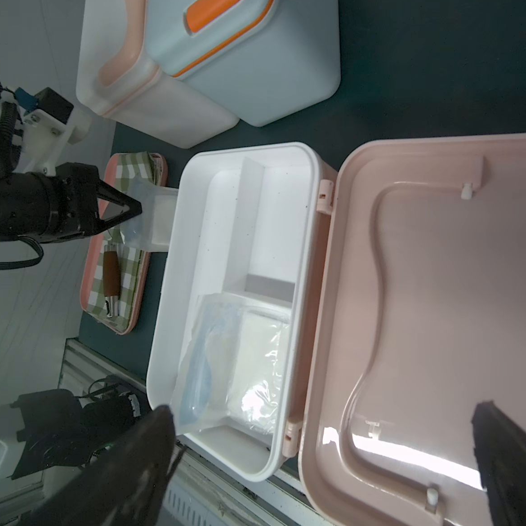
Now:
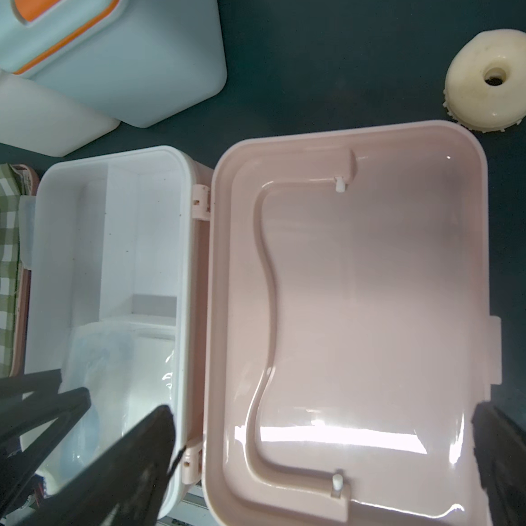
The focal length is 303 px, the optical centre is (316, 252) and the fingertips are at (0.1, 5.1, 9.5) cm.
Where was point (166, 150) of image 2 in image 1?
[298, 146]
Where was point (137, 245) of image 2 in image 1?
[255, 230]
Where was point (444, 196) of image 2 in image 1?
out of view
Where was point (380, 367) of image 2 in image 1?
[495, 390]
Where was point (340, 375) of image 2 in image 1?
[447, 389]
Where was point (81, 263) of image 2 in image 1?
[205, 240]
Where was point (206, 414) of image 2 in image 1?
[308, 396]
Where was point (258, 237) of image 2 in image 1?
[374, 236]
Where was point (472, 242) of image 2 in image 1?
out of view
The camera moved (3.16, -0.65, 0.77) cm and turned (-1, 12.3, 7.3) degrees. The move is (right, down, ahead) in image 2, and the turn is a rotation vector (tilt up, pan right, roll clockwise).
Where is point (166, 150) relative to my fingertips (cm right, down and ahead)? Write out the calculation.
Same point in image 1: (298, 146)
Lens distortion: small
With the camera's turn undone = (298, 146) rotated by (1, -12.3, -7.3) degrees = (216, 143)
Shift in x = 216 - 166 = 50 px
Pixels from centre = 216 - 316 = -100 px
Depth = (focal length × move right - pixels from centre × move ahead) / shift = (303 × 3.16 - (-100) × 0.77) / 50 = (957.48 - (-77)) / 50 = 1034.48 / 50 = 20.7 cm
Right of the camera ≈ -10.2 cm
Down from the camera ≈ -6.5 cm
From the fingertips = (right, down, depth) - fingertips = (-10.2, -6.5, 20.7) - (0.1, 5.1, 9.5) = (-10.3, -11.6, 11.2) cm
Is that point where the fingertips would close? no
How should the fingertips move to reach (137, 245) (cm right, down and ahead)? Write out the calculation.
Same point in image 1: (255, 230)
Lens distortion: small
With the camera's turn undone = (255, 230) rotated by (1, -12.3, -7.3) degrees = (180, 236)
Shift in x = 180 - 137 = 43 px
Pixels from centre = 180 - 316 = -136 px
Depth = (focal length × move right - pixels from centre × move ahead) / shift = (303 × 3.16 - (-136) × 0.77) / 43 = (957.48 - (-104.72)) / 43 = 1062.2 / 43 = 24.7 cm
Right of the camera = (x - centre x) × depth / focal length = (137 - 316) × 24.7 / 303 = -14.6 cm
Down from the camera = (y - centre y) × depth / focal length = (245 - 252) × 24.7 / 303 = -0.6 cm
From the fingertips = (right, down, depth) - fingertips = (-14.6, -0.6, 24.7) - (0.1, 5.1, 9.5) = (-14.7, -5.7, 15.2) cm
Is that point where the fingertips would close? no
